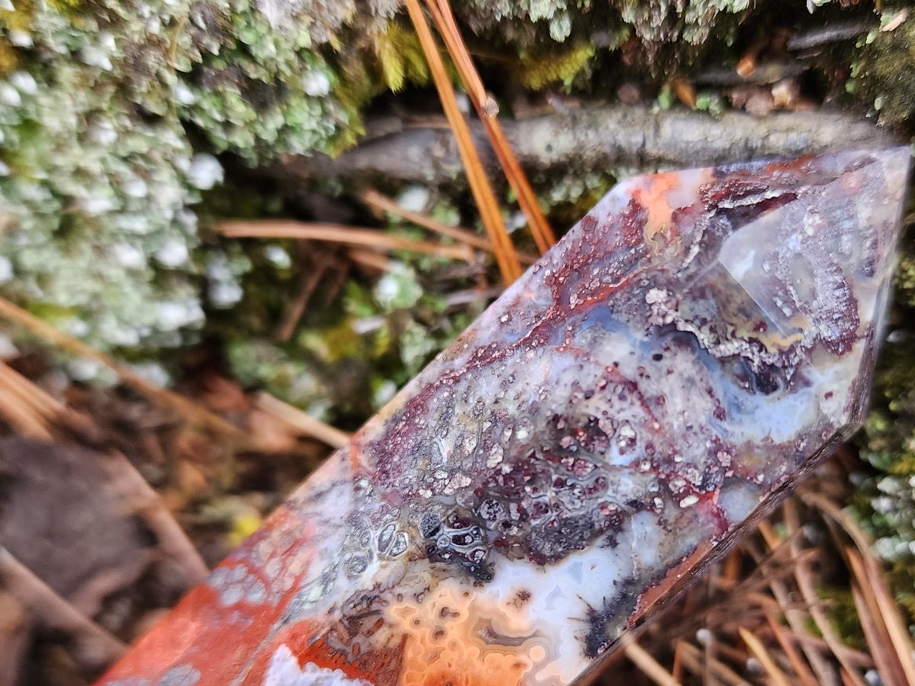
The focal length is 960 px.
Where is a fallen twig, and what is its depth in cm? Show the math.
Position in the image: (604, 142)
Opposite edges: (289, 161), (886, 133)
Span in pixels = √((886 − 289)² + (161 − 133)²) = 598 px
Actual span ≈ 5.1 cm
Distance from the camera = focal length × actual span ÷ span in pixels = 960 × 5.1 ÷ 598 = 8.2 cm
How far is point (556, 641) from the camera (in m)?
0.07
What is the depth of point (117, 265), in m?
0.09
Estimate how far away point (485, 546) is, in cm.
7.1
